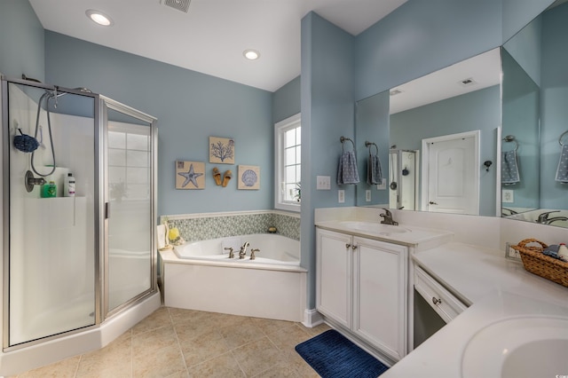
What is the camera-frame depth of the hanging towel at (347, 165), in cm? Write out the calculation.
Opposite edges: (347, 150), (348, 184)
Actual size across the view ≈ 30.7 cm
Size in pixels = √((348 − 347)² + (184 − 150)²) = 34 px
Focal length ≈ 230 px
Distance = focal length × actual size / size in pixels = 230 × 30.7 / 34 = 207.7 cm
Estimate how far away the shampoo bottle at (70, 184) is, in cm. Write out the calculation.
Opposite edges: (69, 172), (69, 196)
Actual size across the view ≈ 19.0 cm
Size in pixels = 196 − 172 = 24 px
Distance = focal length × actual size / size in pixels = 230 × 19.0 / 24 = 182.1 cm
